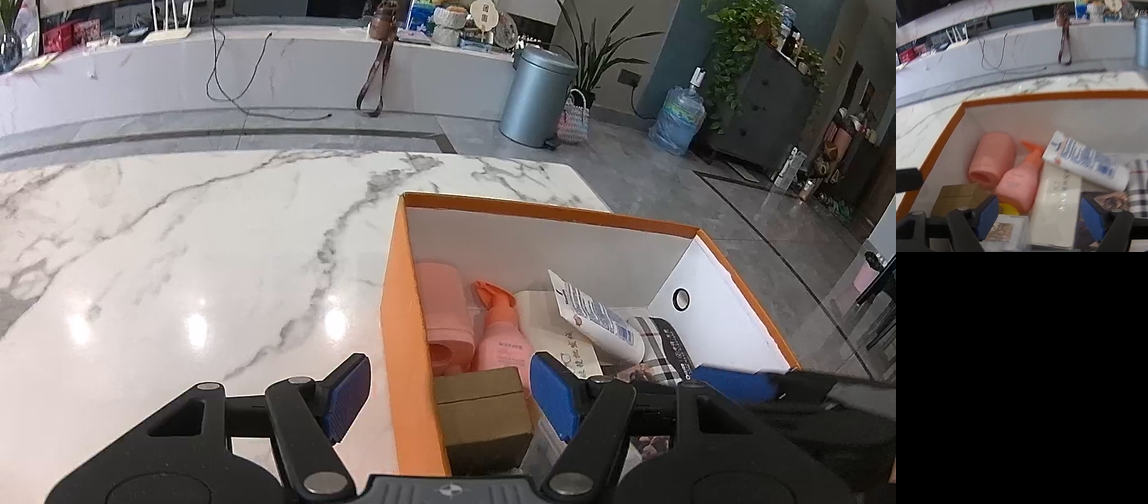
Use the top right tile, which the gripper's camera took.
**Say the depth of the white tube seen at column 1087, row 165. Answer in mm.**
258 millimeters

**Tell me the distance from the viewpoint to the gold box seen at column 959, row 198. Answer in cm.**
21.0 centimeters

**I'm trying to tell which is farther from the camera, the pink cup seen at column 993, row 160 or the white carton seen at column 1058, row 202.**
the pink cup

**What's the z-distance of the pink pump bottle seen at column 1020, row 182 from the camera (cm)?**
26.5 centimeters

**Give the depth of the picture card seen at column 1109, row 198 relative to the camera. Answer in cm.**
24.6 centimeters

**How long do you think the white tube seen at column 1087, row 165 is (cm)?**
11.5 centimeters

